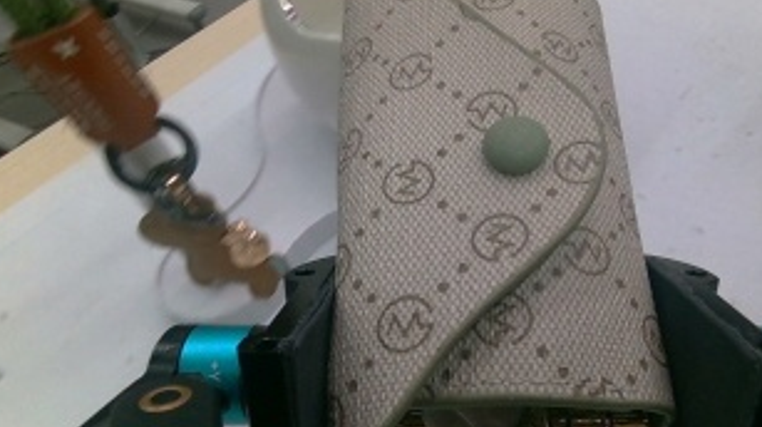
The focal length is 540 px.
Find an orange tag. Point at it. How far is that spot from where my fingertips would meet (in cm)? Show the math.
Where the fingertips would meet: pixel (492, 326), depth ~ 11.4 cm
Orange tag: pixel (73, 60), depth ~ 13.6 cm
Ahead = object depth - fingertip depth = 13.6 - 11.4 = 2.2 cm
Right of the fingertips ~ -10.5 cm
Down from the fingertips ~ -6.6 cm
Straight-line distance = sqrt(ahead**2 + right**2 + down**2) = sqrt(2.2**2 + (-10.5)**2 + (-6.6)**2) = 12.6 cm
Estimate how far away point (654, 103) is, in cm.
32.1
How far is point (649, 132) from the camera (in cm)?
30.5
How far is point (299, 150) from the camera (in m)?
0.28
